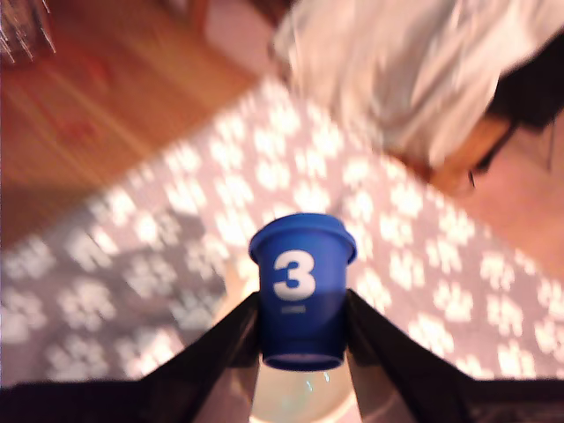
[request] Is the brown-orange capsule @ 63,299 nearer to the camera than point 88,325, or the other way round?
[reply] Not in frame
